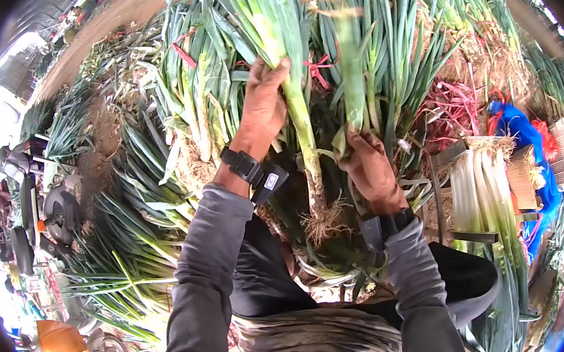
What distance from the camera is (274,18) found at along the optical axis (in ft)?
0.870

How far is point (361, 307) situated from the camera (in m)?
0.473

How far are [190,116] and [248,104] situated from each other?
1.352 feet

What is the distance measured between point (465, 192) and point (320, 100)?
64.8cm

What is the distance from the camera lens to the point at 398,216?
0.304m

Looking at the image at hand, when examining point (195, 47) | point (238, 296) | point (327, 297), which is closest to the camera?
point (238, 296)

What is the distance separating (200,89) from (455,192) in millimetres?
894

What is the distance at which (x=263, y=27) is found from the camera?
0.933 feet

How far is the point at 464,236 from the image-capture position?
0.409 meters

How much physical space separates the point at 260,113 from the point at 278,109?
49mm

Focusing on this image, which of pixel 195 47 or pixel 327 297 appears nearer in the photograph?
pixel 195 47

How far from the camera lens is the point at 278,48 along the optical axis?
0.981ft

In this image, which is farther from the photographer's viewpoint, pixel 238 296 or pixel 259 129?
pixel 238 296

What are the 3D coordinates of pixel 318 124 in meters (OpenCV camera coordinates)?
(0.138, -0.197, 0.770)

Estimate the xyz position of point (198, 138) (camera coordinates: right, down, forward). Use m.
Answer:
(-0.270, -0.122, 0.633)

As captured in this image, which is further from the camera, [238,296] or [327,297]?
[327,297]

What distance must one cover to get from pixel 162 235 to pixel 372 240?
86.9cm

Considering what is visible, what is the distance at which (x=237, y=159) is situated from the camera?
12.16 inches

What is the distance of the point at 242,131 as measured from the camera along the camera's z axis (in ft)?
1.032

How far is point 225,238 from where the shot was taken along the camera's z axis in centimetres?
29.7

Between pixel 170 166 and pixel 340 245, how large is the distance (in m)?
0.690

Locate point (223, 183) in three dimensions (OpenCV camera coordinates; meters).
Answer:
(-0.089, 0.012, 0.307)

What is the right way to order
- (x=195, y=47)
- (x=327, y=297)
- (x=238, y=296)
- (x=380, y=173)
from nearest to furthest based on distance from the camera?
(x=380, y=173) → (x=238, y=296) → (x=195, y=47) → (x=327, y=297)
